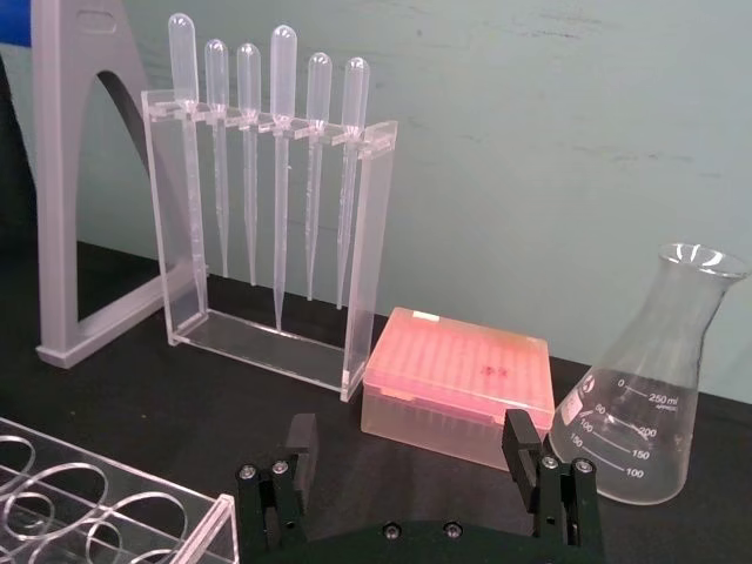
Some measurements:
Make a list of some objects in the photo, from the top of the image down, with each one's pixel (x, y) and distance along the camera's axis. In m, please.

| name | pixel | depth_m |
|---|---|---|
| plastic transfer pipette | [181, 28] | 0.276 |
| gray plastic stand | [76, 42] | 0.282 |
| plastic transfer pipette | [283, 44] | 0.257 |
| plastic transfer pipette | [216, 52] | 0.276 |
| plastic transfer pipette | [248, 55] | 0.270 |
| plastic transfer pipette | [320, 68] | 0.259 |
| plastic transfer pipette | [357, 71] | 0.262 |
| clear acrylic tube rack | [174, 120] | 0.302 |
| clear acrylic pipette stand | [190, 319] | 0.382 |
| pink pipette tip box | [436, 383] | 0.286 |
| glass erlenmeyer flask | [632, 414] | 0.269 |

